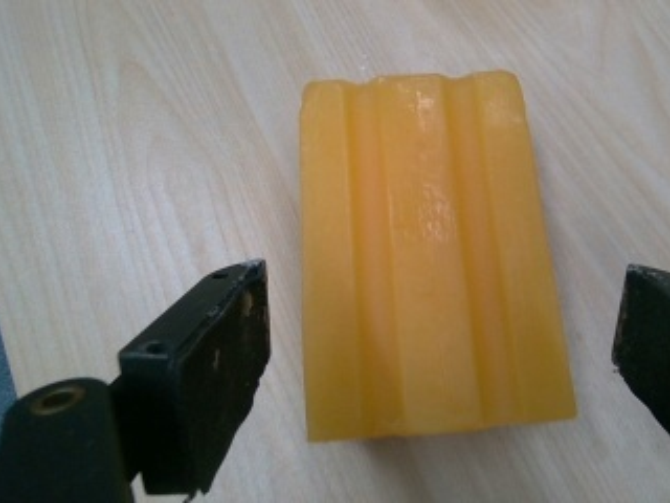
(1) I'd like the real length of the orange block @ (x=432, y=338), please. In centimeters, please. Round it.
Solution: My estimate is 11 cm.
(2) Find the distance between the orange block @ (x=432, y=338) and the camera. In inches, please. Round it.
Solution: It's about 5 in away.
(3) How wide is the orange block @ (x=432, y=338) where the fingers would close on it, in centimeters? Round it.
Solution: 7 cm, roughly.
